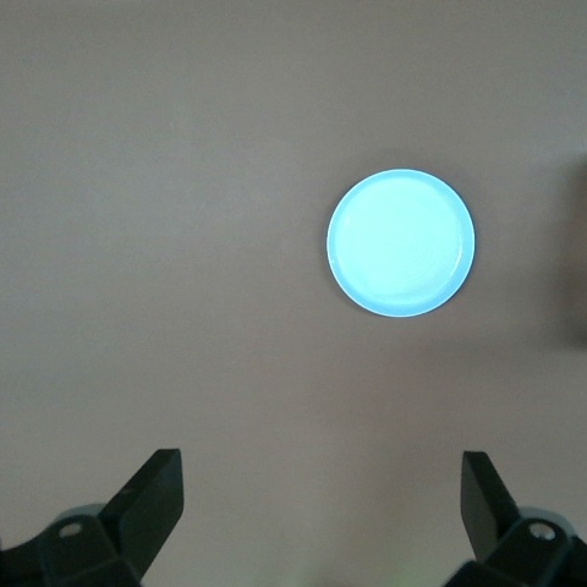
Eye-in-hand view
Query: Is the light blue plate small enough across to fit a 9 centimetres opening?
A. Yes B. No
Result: B.
